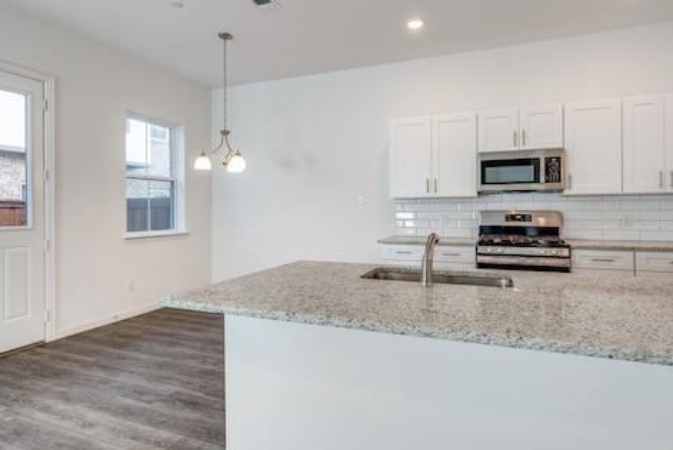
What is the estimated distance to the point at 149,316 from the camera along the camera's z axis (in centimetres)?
447

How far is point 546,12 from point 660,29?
1.15m

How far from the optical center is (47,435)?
2.21 meters

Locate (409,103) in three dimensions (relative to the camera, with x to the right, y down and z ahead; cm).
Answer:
(81, -135, 441)

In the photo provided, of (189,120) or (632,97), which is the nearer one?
(632,97)

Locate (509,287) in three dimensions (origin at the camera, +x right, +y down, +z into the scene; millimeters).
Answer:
(755, 271, 1789)

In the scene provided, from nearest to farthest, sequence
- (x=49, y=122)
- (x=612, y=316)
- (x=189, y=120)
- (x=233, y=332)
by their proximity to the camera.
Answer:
(x=612, y=316)
(x=233, y=332)
(x=49, y=122)
(x=189, y=120)

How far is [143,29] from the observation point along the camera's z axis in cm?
356

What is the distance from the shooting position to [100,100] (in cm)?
396

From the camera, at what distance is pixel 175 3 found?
3093 millimetres

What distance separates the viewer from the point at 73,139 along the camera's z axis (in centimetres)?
372

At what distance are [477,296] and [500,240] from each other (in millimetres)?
2257

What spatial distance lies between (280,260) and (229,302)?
144 inches

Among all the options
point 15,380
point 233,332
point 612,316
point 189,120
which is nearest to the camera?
point 612,316

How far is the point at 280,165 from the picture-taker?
506 cm

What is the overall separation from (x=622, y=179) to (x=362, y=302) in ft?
10.0

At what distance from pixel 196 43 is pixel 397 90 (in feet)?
7.07

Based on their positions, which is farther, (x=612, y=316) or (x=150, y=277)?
(x=150, y=277)

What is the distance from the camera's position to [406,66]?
14.4 ft

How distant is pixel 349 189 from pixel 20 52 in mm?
3274

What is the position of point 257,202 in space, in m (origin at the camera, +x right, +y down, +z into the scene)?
(-1.01, -0.30, 5.22)

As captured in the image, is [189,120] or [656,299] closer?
[656,299]

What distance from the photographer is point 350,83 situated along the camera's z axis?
4.65m
